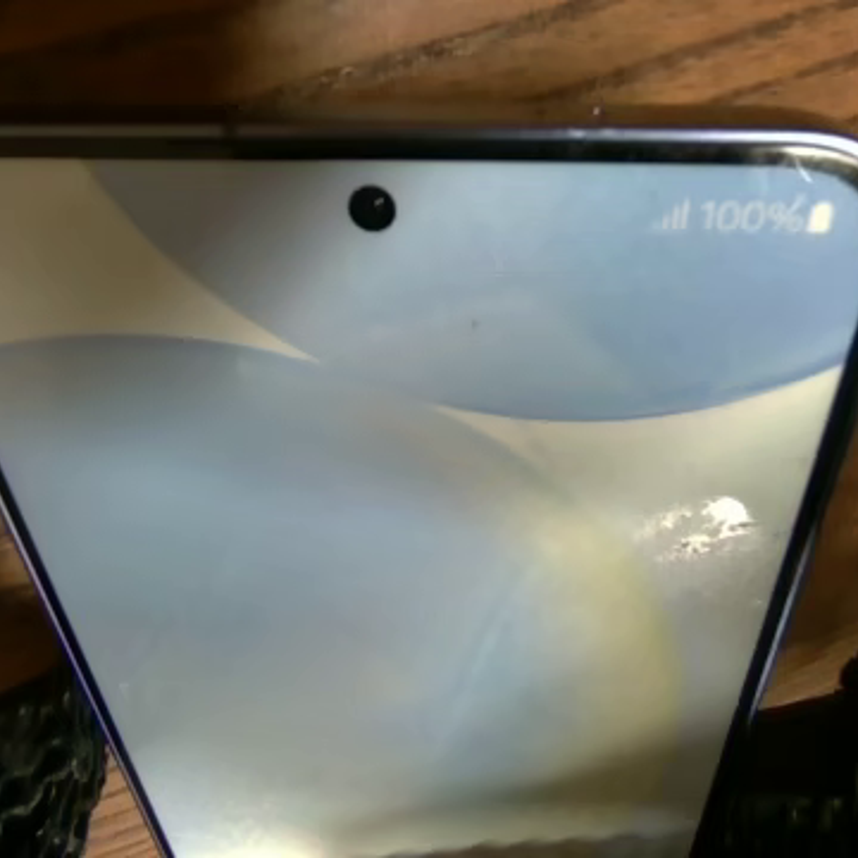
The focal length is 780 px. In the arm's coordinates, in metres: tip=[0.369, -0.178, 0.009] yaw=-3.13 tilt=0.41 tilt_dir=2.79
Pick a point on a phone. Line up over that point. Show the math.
Phone: at (406, 382)
Going straight down, the gripper lands at: (462, 696)
Error right in the picture ≈ -0.005 m
Error up in the picture ≈ 0.043 m
Picture right, in the arm's axes = (cos(yaw), sin(yaw)) = (cos(-3.13), sin(-3.13)) = (-1.000, -0.012)
Picture up, in the arm's axes = (-sin(yaw), cos(yaw)) = (0.012, -1.000)
Move = error right × picture right + error up × picture up = -0.005 × (-1.000, -0.012) + 0.043 × (0.012, -1.000) = (0.006, -0.043) m
Target = tip + move = (0.369, -0.178) + (0.006, -0.043) = (0.375, -0.221) m
Distance to move = √(0.006² + (-0.043)²) = 0.043 m
Lined up before moving (within 0.02 m)? 0.043 ≥ 0.02, so no
